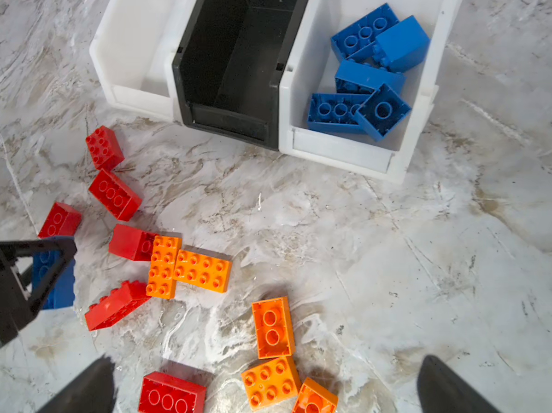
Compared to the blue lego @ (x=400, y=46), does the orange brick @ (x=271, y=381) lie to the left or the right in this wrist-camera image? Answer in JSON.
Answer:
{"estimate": "left"}
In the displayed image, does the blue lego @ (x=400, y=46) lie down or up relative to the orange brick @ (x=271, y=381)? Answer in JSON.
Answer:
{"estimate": "up"}
